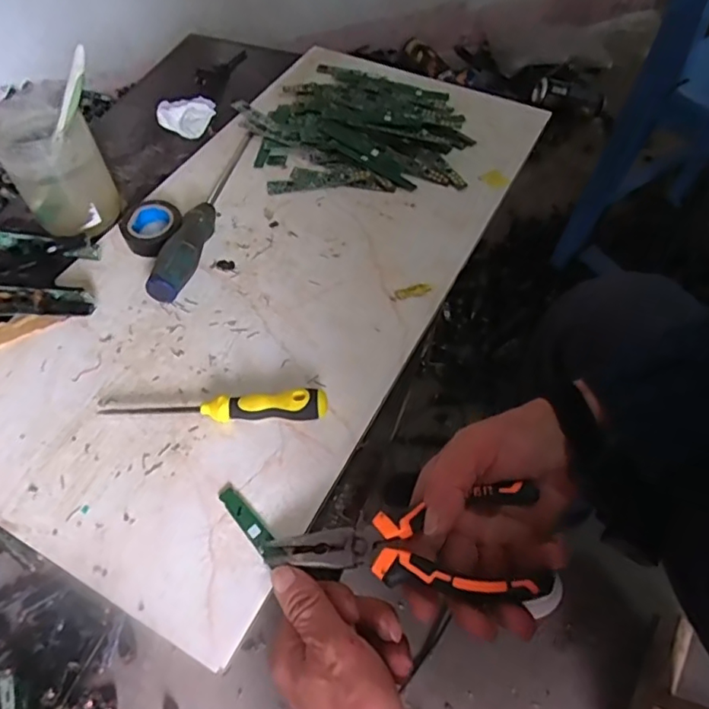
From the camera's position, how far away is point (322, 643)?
0.284 meters

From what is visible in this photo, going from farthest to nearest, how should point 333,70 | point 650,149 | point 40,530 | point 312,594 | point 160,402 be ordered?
point 650,149
point 333,70
point 160,402
point 40,530
point 312,594

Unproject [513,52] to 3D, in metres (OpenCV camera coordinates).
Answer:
(0.335, -0.636, 1.174)

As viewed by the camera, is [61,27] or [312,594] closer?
[312,594]

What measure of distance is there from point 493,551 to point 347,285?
0.240 metres

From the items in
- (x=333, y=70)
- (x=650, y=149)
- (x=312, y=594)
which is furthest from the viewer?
(x=650, y=149)

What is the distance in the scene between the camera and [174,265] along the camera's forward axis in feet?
1.438

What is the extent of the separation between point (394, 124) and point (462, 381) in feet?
1.500

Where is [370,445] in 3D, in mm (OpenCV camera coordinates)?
(11, 65, 396)

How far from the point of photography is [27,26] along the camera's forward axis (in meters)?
1.088

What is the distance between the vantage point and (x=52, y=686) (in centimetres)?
64.1

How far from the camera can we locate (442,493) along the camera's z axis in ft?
0.997

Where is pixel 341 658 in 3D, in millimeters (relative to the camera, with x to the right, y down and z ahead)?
(-6, 150, 275)

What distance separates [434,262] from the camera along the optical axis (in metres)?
0.483

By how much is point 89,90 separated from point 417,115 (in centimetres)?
99.4

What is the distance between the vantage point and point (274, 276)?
47.3cm

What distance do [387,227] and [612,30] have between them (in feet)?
3.031

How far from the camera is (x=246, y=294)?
0.464 m

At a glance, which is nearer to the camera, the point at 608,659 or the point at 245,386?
the point at 245,386

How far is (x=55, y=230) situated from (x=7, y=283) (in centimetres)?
6.7

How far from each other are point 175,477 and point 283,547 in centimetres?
9.2

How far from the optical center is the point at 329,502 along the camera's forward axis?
1.225 feet

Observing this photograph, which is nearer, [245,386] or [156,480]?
[156,480]
